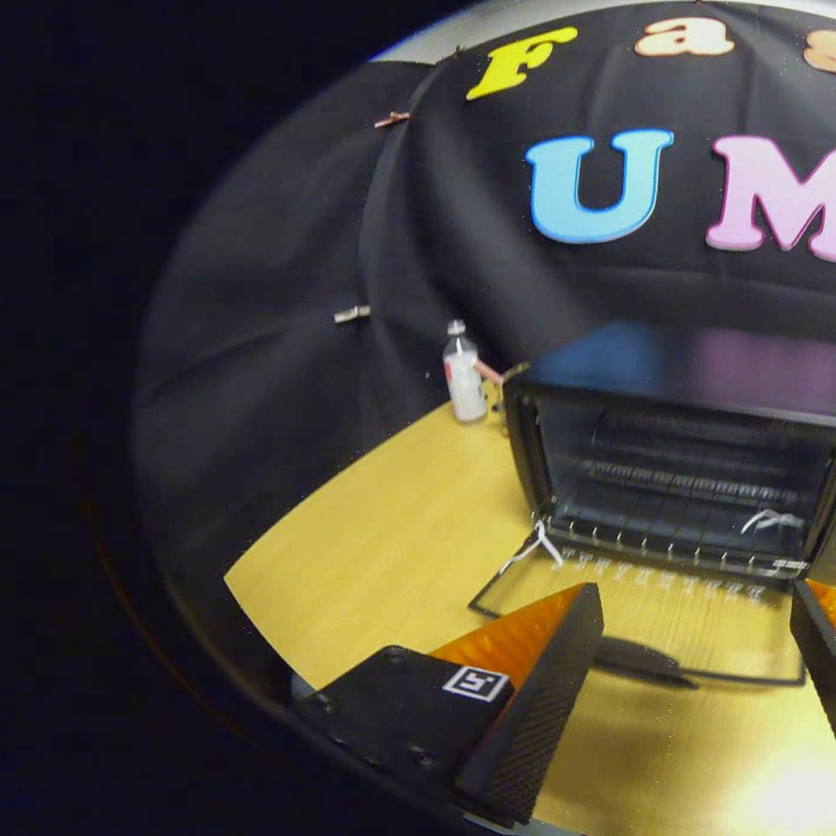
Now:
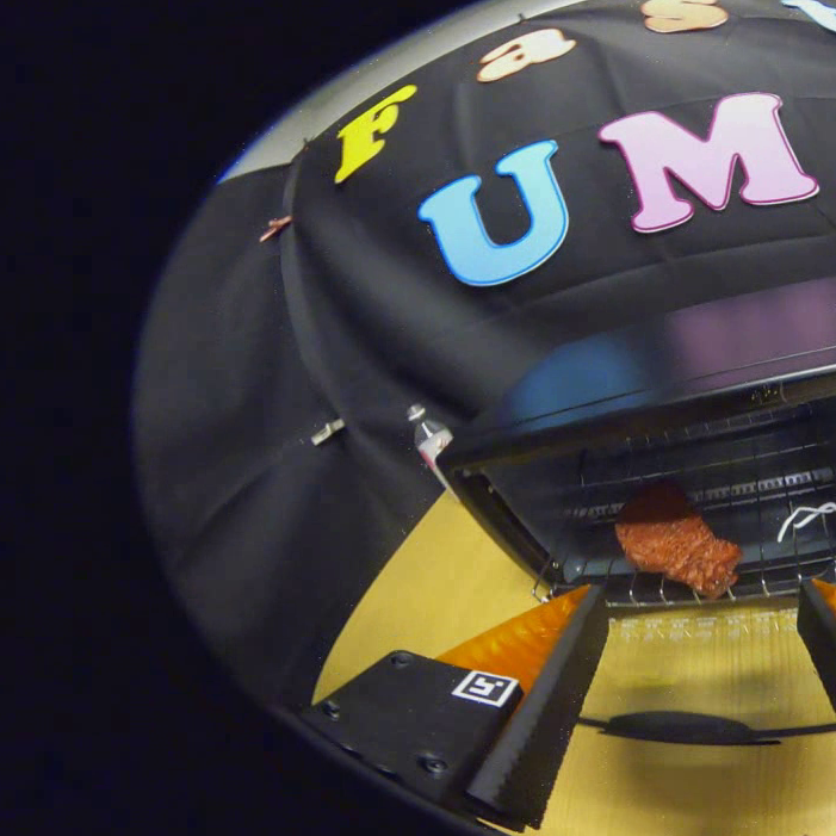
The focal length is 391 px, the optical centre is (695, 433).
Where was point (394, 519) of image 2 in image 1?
[376, 412]
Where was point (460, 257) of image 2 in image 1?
[545, 205]
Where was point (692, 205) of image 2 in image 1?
[763, 236]
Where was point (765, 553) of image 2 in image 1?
[728, 540]
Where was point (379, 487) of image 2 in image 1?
[376, 379]
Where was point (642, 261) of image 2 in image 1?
[699, 268]
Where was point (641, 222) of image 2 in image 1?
[714, 235]
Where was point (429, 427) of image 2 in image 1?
[462, 344]
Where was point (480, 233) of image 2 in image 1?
[572, 191]
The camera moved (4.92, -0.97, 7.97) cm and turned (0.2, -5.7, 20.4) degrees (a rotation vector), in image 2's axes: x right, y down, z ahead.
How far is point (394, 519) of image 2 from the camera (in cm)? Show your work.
In image 1: (376, 412)
Lens distortion: too large to triangulate
Depth ≈ 70.1 cm
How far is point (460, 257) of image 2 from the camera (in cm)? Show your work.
In image 1: (545, 205)
Lens distortion: too large to triangulate
Depth ≈ 61.1 cm
